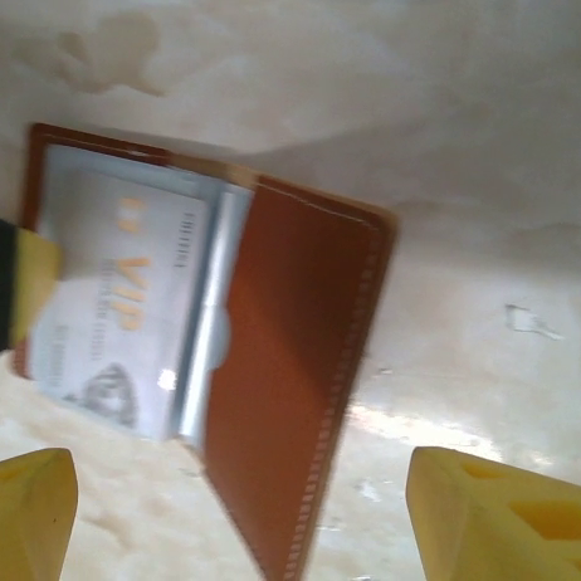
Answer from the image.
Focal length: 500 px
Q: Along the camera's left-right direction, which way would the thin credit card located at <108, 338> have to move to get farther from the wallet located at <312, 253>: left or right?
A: left
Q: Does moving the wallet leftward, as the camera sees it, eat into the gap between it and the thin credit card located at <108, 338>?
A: yes
